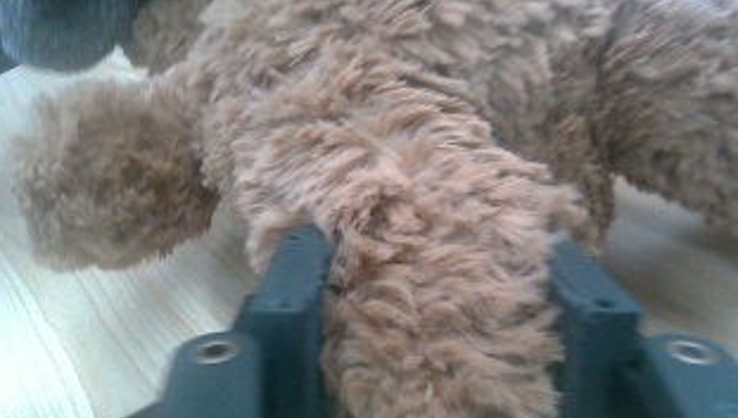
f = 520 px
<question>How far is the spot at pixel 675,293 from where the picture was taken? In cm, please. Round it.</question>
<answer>about 17 cm</answer>
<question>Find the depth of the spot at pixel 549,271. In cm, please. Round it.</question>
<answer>about 8 cm</answer>
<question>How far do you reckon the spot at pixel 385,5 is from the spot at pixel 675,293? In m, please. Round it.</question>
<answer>about 0.13 m</answer>
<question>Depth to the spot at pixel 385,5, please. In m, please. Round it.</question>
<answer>about 0.11 m</answer>
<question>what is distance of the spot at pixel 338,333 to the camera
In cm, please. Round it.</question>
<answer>about 8 cm</answer>
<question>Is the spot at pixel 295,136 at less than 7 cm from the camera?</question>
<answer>no</answer>
